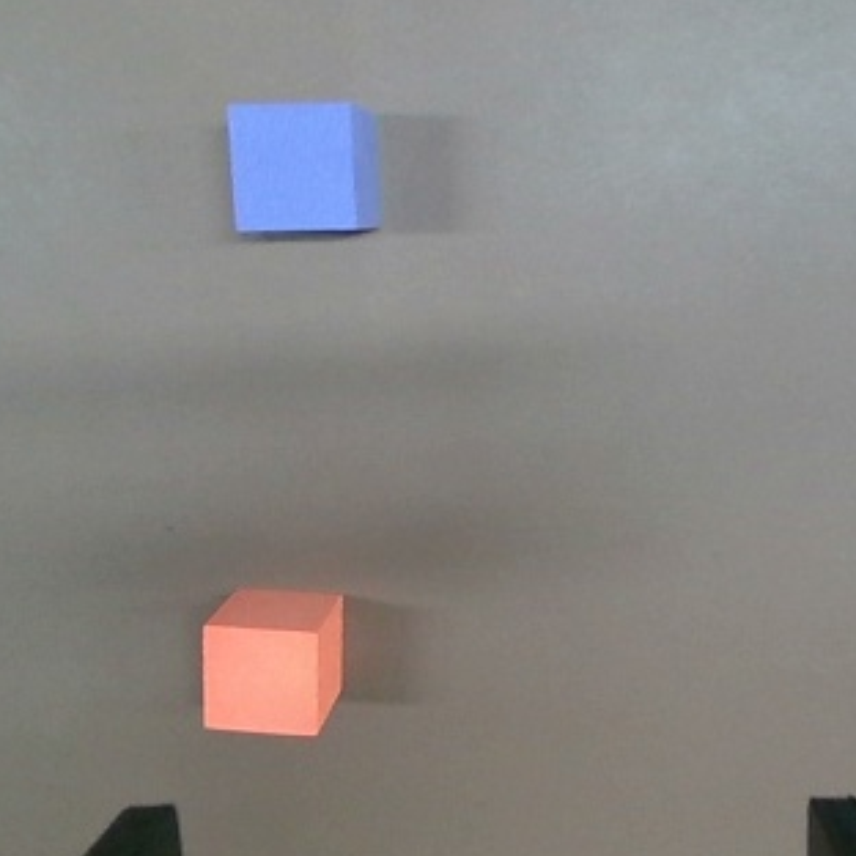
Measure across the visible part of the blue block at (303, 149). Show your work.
Real size ≈ 5.9 cm
Edge pixels: (302, 105), (307, 232)
Size in pixels = √((307 - 302)² + (232 - 105)²) = 127 px
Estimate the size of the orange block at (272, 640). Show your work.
Real size ≈ 7.9 cm
Edge pixels: (272, 591), (272, 731)
Size in pixels = 731 - 591 = 140 px
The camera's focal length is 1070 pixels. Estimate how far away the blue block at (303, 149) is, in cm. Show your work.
Distance = focal length · real size / size in pixels = 1070 · 5.9 / 127 = 49.7 cm
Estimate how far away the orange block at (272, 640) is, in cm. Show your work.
Distance = focal length · real size / size in pixels = 1070 · 7.9 / 140 = 60.4 cm
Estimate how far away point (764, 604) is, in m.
0.615
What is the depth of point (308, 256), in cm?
57.9
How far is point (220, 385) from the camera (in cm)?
59.6
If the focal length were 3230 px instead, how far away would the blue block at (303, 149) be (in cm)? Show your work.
Distance = focal length · real size / size in pixels = 3230 · 5.9 / 127 = 150.1 cm
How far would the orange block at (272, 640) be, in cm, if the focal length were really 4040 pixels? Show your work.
Distance = focal length · real size / size in pixels = 4040 · 7.9 / 140 = 228.0 cm
